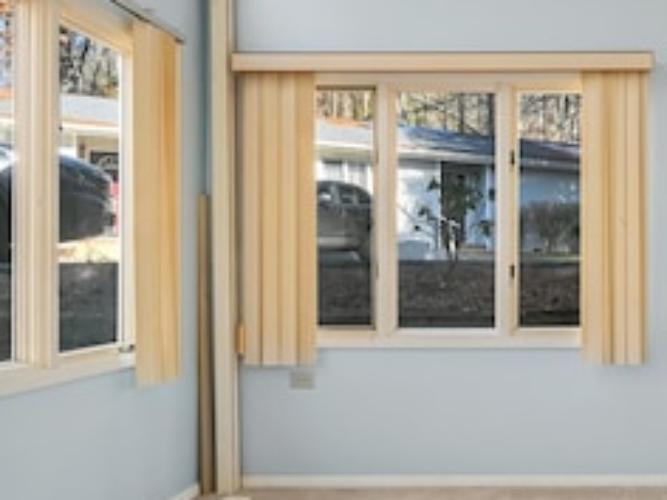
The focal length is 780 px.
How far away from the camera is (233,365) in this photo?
14.2 ft

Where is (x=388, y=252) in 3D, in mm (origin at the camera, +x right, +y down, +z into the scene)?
(335, 18, 4322)

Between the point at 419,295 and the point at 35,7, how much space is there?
2.14 meters

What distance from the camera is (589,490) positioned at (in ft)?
12.6

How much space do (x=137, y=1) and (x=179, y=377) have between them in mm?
1769

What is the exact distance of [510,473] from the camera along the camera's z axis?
13.2 ft

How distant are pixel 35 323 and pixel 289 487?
167cm

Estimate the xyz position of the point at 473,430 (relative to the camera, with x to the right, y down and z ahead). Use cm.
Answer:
(76, 97, 409)

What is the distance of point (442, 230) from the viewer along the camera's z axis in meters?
4.27

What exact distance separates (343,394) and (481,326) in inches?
32.1

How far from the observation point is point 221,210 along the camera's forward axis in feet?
14.2

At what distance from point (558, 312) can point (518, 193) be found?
2.26 ft

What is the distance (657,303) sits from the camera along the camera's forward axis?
3.84m

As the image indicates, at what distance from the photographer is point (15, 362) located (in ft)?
10.5

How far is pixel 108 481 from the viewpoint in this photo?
11.8 feet

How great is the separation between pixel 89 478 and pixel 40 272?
0.85 meters

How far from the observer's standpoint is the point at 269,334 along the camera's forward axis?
4.30m

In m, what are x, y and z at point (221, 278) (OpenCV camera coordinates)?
(-0.51, 0.15, 4.35)
